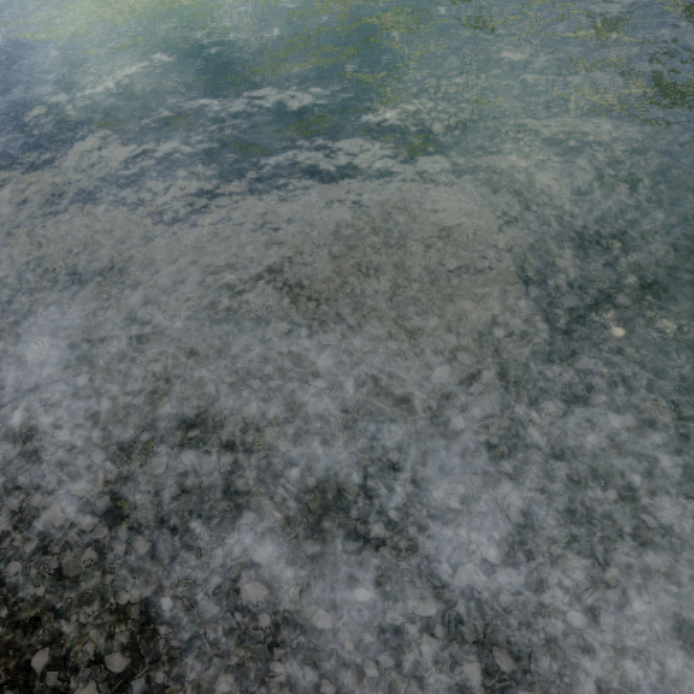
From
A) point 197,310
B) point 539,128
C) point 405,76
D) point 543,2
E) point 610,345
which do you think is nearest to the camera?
point 610,345

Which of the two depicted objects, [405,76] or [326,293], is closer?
[326,293]

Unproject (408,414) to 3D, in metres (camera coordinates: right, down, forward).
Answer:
(0.75, 0.82, 6.97)

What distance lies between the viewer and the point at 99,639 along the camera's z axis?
5.28 meters

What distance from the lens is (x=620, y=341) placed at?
753 centimetres

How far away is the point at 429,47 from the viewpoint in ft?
38.5

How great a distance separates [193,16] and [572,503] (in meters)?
13.8

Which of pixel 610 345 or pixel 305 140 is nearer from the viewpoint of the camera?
pixel 610 345

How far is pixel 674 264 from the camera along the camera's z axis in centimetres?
825

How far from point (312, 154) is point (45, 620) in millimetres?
8182

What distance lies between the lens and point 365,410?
7006mm

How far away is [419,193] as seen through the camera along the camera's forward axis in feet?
30.6

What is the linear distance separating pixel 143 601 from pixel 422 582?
110 inches

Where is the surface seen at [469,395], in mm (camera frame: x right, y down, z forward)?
(1529, 590, 7117)

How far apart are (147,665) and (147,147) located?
8952 millimetres

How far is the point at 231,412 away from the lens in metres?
7.01

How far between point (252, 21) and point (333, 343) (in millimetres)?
9632

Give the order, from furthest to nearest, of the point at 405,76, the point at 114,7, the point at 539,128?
the point at 114,7, the point at 405,76, the point at 539,128

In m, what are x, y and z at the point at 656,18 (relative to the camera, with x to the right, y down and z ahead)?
(6.48, -6.93, 11.60)

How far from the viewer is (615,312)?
7811 millimetres

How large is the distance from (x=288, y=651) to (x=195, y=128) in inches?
371

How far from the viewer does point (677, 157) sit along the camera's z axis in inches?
374

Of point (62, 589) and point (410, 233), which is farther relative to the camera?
point (410, 233)
